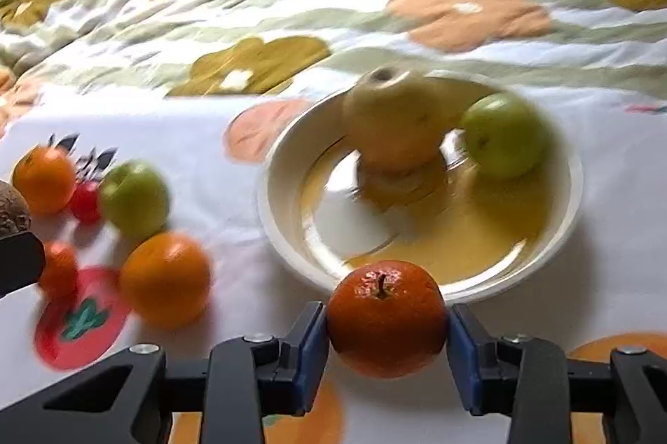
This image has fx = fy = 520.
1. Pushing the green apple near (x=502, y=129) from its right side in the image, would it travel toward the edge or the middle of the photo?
the middle
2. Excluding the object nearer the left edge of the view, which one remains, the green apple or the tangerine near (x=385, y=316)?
the green apple
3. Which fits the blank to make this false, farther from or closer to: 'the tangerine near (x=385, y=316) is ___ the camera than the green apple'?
farther from
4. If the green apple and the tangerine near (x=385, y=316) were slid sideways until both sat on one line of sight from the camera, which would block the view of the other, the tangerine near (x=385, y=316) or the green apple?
the tangerine
